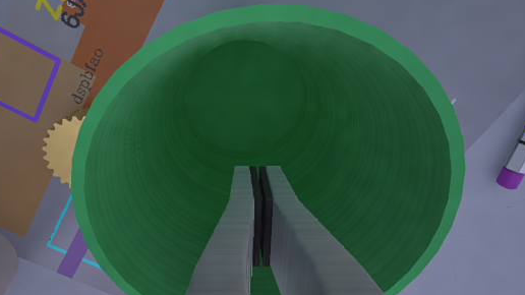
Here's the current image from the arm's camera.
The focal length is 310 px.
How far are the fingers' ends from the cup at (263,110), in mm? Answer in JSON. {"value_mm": 63}
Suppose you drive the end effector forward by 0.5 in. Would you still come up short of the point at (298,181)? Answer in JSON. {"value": true}
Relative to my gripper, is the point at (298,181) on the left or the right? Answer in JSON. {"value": "right"}
